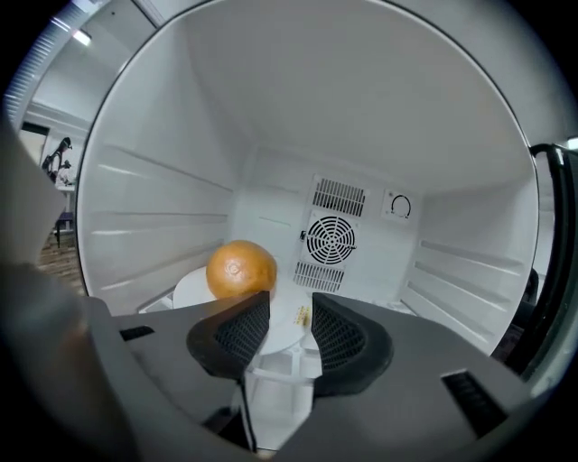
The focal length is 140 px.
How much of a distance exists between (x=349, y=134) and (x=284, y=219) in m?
0.157

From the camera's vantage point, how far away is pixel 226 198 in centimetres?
20.1

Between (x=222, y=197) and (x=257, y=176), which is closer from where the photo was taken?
(x=222, y=197)

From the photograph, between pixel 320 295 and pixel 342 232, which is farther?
pixel 342 232

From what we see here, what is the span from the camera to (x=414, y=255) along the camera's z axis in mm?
208

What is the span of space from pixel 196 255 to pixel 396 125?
10.87 inches

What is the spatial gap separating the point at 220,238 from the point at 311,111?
22.3 cm

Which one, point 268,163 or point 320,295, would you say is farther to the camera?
point 268,163

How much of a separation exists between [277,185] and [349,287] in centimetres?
22.9

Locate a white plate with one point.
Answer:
(203, 289)

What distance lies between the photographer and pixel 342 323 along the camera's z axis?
0.218 feet

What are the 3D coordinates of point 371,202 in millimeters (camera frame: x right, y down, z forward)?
(142, -46, 219)

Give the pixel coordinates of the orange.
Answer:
(240,269)

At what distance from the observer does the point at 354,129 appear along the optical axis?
0.120m

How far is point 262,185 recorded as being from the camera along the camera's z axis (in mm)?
229

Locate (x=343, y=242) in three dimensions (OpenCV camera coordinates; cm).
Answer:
(9.0, 2.4, 22.5)

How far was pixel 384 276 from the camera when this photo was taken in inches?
8.93

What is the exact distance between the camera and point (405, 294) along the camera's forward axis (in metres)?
0.203

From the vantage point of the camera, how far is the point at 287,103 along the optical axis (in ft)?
0.345
